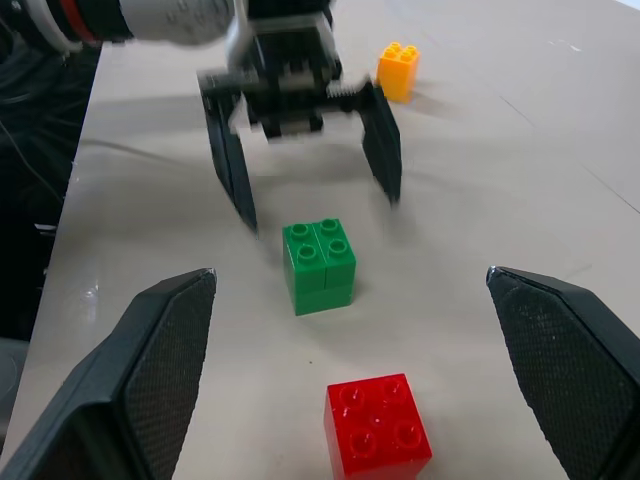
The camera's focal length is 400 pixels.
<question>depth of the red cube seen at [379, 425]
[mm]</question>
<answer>In camera coordinates, the red cube seen at [379, 425] has a depth of 136 millimetres.</answer>
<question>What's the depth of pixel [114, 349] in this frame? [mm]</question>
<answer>Along the camera's viewing axis, pixel [114, 349] is 63 millimetres out.</answer>
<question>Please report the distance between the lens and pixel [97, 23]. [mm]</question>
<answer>The scene depth at pixel [97, 23] is 244 millimetres.</answer>
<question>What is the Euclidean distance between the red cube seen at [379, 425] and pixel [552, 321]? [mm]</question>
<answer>The 3D distance between the red cube seen at [379, 425] and pixel [552, 321] comes to 81 millimetres.</answer>
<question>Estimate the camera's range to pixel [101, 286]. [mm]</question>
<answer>Pixel [101, 286] appears at a camera distance of 222 millimetres.</answer>
